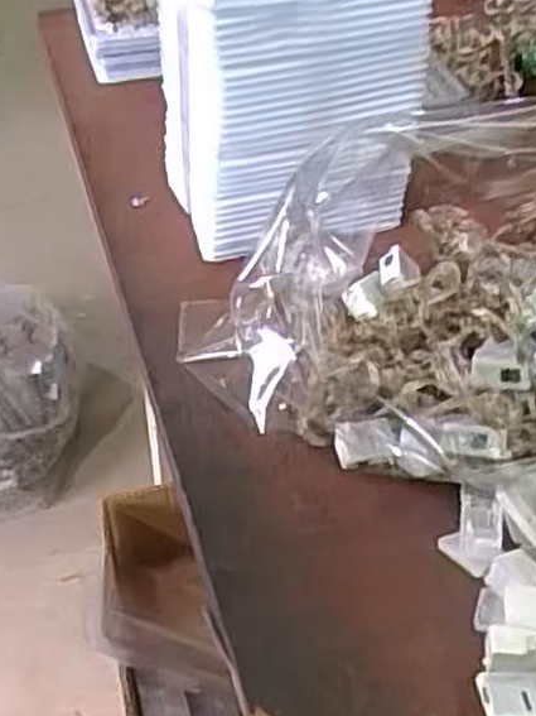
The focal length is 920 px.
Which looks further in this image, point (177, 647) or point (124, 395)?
point (124, 395)

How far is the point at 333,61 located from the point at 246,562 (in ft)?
0.874

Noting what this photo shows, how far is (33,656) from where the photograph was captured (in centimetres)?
113.8

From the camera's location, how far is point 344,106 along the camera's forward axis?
50.5cm

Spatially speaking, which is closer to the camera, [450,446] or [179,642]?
[450,446]

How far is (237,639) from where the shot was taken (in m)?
0.384

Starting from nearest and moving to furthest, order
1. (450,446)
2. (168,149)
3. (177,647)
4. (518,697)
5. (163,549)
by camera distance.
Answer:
(518,697)
(450,446)
(168,149)
(177,647)
(163,549)

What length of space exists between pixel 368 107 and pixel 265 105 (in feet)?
0.195

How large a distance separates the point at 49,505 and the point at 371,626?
3.245ft

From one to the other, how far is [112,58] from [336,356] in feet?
1.194

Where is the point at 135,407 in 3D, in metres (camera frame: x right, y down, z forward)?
(-0.210, 0.078, 1.455)

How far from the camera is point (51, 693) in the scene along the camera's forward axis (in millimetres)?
1121

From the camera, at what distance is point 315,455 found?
1.471 feet

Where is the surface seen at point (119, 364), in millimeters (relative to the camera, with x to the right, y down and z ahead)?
(-250, 11, 1541)

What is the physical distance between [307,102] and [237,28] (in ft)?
0.192

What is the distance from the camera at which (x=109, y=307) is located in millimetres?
1590

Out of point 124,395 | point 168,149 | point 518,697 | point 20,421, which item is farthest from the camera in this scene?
point 124,395

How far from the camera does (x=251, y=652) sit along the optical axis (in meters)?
0.378

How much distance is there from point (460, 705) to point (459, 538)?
7.3 cm

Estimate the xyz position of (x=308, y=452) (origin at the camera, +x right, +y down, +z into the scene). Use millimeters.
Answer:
(20, 46, 450)

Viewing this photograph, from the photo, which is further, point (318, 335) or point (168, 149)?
point (168, 149)

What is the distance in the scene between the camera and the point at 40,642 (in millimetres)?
1145

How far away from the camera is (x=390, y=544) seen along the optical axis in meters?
0.413
